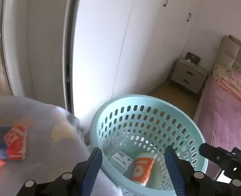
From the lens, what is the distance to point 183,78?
190.9 centimetres

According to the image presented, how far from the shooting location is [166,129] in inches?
15.05

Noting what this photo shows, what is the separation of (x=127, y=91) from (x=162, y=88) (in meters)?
0.931

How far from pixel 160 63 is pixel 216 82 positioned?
0.676 metres

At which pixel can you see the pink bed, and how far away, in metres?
(237, 128), 0.648 metres

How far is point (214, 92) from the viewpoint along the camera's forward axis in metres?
1.038

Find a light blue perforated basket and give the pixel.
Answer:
[189,128]

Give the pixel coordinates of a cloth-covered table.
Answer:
[50, 146]

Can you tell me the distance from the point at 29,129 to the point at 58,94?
19.78 inches

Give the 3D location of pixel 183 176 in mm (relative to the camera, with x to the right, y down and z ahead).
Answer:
(38, 46, 65)

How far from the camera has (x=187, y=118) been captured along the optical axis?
1.092 feet

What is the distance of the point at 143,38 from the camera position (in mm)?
895

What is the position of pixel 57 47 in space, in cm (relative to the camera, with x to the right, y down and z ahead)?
(-27.3, -22.0, 51.2)

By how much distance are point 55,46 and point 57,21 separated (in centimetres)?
11.1

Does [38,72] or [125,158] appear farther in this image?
[38,72]

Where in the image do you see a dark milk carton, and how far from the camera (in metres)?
[120, 159], 0.333 metres

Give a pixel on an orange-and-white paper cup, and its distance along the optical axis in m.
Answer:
(142, 168), 0.404 m

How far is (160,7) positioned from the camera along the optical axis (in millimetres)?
811

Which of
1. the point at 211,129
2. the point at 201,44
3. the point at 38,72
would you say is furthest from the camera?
the point at 201,44

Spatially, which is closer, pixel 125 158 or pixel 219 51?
pixel 125 158

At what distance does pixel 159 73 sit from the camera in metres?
1.640

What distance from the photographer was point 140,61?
1060 millimetres
